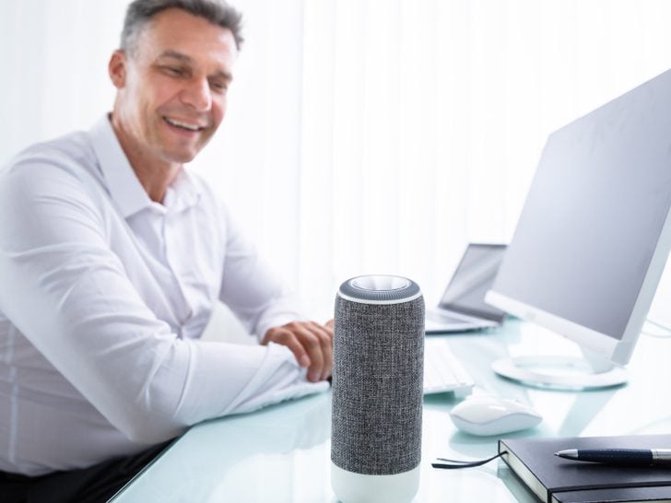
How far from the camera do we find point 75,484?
2.98 feet

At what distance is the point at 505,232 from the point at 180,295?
1409mm

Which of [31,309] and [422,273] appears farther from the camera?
[422,273]

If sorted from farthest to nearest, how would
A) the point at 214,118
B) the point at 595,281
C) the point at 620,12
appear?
the point at 620,12, the point at 214,118, the point at 595,281

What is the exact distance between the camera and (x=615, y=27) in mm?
2128

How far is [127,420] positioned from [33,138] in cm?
202

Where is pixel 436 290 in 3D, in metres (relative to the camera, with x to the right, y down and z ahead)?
(0.41, 0.16, 2.18)

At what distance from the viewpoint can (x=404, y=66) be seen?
220 centimetres

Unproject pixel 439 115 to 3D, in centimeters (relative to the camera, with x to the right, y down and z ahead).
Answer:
(42, -55, 220)

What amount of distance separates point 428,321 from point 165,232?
0.71 m

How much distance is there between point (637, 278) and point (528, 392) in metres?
0.28

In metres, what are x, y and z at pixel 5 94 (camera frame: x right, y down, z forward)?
(-1.39, -0.66, 2.38)

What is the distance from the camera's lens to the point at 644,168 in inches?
27.7

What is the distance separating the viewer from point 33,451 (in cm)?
99

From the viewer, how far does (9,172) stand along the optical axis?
962mm

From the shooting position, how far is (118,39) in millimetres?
2332

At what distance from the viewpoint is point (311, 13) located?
88.4 inches

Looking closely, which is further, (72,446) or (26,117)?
(26,117)

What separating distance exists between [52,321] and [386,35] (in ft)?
5.98

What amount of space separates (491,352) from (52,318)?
815 mm

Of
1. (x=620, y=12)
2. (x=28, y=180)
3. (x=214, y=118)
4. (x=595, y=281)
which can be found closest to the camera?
(x=595, y=281)

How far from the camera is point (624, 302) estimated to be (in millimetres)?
655

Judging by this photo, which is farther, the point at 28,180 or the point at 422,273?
the point at 422,273
